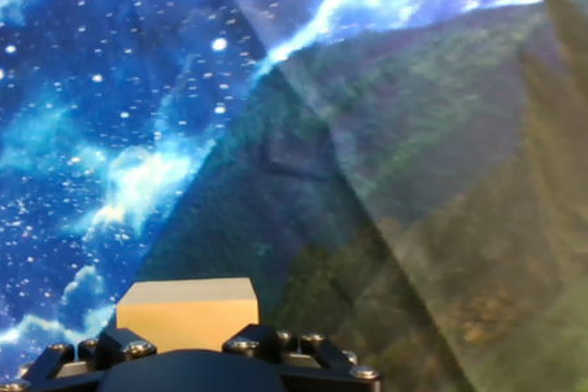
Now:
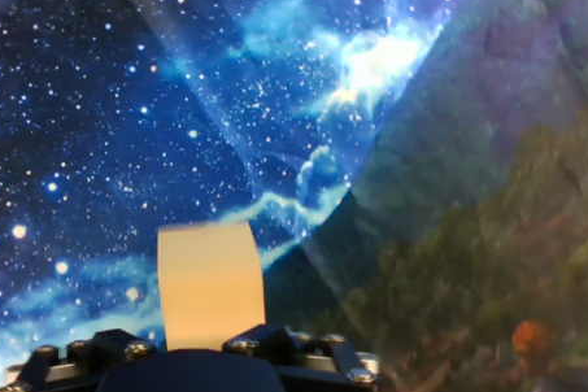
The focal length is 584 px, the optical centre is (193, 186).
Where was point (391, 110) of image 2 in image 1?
[160, 229]
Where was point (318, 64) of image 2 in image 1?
[83, 180]
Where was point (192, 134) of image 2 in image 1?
out of view
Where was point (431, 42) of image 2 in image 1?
[202, 158]
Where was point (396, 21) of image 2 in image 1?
[165, 136]
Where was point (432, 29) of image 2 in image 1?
[203, 144]
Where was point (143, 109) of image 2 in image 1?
out of view
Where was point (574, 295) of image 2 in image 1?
out of view
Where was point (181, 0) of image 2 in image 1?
out of view
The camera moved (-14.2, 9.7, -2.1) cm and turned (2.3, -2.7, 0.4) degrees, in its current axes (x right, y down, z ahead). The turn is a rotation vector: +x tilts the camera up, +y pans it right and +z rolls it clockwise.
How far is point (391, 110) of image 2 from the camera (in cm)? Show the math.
Match in image 1: (160, 229)
Lens distortion: small
With the camera's turn undone = (160, 229) rotated by (-2.3, 2.7, -0.4) degrees = (188, 253)
Disparity in x = 188 - 391 = -203 px
Pixels from centre = 188 - 193 = -5 px
Depth = (focal length * move right - pixels from centre * move ahead) / disparity = (584 * (-14.2) - (-5) * (-2.1)) / (-203) = (-8292.8 - 10.5) / (-203) = -8303.3 / (-203) = 40.9 cm
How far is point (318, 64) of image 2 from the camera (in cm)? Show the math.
Match in image 1: (83, 180)
Lens distortion: small
With the camera's turn undone = (83, 180) rotated by (-2.3, 2.7, -0.4) degrees = (111, 204)
Disparity in x = 111 - 318 = -207 px
Pixels from centre = 111 - 193 = -82 px
Depth = (focal length * move right - pixels from centre * move ahead) / disparity = (584 * (-14.2) - (-82) * (-2.1)) / (-207) = (-8292.8 - 172.2) / (-207) = -8465 / (-207) = 40.9 cm
